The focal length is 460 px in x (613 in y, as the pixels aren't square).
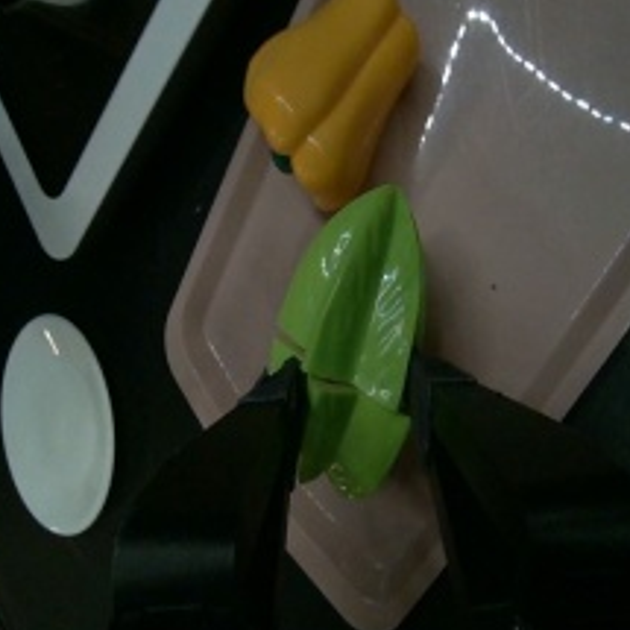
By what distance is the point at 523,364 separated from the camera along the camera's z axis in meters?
0.16

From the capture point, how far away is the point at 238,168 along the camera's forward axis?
20.1 centimetres

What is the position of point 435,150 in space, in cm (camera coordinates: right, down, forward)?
(4.5, -4.6, 17.1)

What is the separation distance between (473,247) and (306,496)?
10.9 centimetres

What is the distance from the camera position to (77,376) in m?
0.27

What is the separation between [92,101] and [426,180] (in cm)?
15.4

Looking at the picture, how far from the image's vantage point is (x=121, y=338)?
25.6 cm

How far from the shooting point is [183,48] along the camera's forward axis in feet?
0.61

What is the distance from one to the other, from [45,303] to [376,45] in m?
0.24

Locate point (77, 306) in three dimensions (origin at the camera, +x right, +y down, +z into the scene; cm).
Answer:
(-13.8, -0.4, 27.1)

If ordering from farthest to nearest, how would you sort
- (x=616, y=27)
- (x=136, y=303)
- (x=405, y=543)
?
(x=136, y=303) > (x=405, y=543) > (x=616, y=27)

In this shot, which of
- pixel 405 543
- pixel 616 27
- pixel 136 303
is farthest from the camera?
pixel 136 303

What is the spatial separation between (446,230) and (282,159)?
0.06m

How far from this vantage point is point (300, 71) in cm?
14.7

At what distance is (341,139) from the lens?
153mm

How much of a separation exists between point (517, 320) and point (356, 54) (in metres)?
0.09

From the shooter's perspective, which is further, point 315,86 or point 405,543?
point 405,543

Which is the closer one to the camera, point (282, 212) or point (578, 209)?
point (578, 209)

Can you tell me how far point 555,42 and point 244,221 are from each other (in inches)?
5.24

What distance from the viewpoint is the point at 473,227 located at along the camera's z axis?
167 mm

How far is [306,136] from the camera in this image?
0.15 metres

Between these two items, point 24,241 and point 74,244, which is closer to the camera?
point 74,244

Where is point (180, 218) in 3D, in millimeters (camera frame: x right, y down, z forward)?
(-67, -36, 233)
